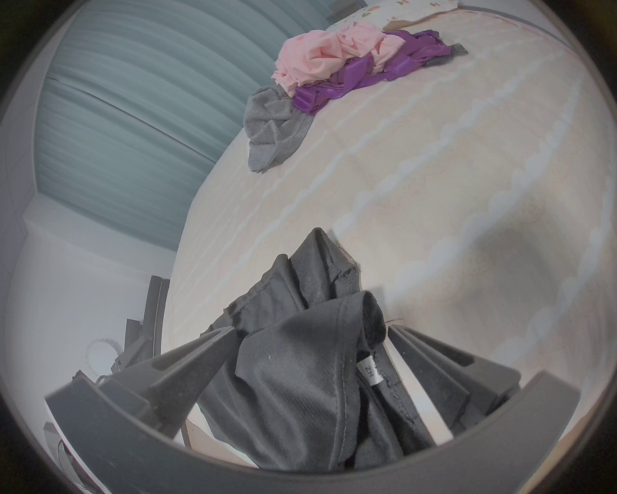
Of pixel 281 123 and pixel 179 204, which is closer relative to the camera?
pixel 281 123

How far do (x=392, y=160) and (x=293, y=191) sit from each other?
0.132 meters

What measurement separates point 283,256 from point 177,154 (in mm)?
1724

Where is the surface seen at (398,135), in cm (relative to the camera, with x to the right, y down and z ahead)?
(9.3, -11.4, 13.9)

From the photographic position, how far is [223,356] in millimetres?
74

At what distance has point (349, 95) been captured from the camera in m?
0.225

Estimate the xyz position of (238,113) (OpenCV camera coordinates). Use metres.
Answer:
(-0.556, -1.072, 1.054)

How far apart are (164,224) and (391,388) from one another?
251.6 cm

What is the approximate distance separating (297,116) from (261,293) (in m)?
0.313

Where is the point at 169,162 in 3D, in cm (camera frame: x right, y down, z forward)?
(-129.6, -79.1, 116.3)

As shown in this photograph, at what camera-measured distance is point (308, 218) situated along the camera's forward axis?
0.185 m

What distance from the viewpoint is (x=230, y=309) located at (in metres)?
0.196

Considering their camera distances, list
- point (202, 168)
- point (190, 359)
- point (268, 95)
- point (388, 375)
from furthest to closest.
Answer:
point (202, 168)
point (268, 95)
point (388, 375)
point (190, 359)

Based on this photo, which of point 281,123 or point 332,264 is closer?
point 332,264

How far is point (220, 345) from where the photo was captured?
72 mm

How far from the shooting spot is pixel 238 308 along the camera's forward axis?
195mm

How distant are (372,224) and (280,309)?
0.113 m

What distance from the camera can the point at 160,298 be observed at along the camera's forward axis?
1.725 meters

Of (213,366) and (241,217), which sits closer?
(213,366)

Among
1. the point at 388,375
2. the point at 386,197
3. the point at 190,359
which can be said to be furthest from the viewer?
the point at 386,197

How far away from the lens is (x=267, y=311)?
0.163 meters

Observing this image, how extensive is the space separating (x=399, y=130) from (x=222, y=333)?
230 mm

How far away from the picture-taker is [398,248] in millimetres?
113
